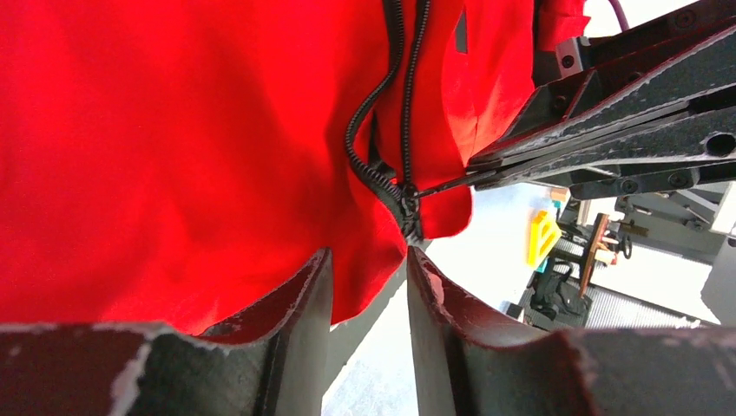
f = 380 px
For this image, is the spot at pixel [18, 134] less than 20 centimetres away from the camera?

Yep.

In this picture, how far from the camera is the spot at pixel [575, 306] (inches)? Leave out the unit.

142.4

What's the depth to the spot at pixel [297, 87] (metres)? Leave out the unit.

0.158

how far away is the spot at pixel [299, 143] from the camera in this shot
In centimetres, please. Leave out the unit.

16.7

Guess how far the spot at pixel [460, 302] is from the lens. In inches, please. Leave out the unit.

3.6

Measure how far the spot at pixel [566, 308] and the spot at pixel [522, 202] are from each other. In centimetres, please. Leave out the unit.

354.8

